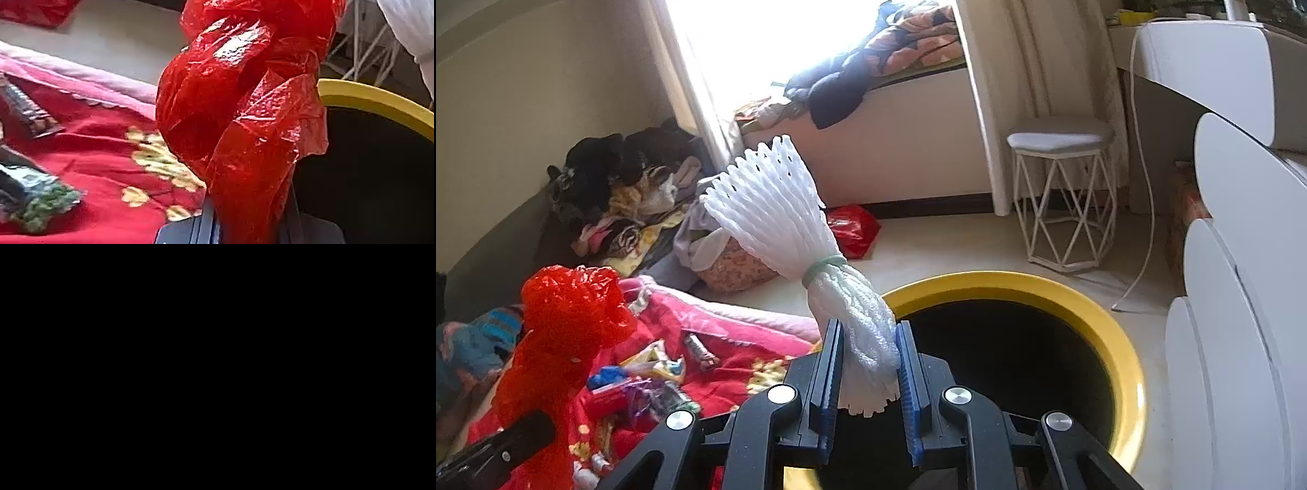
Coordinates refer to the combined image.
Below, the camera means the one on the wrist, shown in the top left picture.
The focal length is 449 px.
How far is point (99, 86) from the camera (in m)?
0.384
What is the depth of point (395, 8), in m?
0.246
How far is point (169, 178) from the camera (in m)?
0.309
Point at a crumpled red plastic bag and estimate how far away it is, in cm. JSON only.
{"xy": [254, 85], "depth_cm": 10.6}
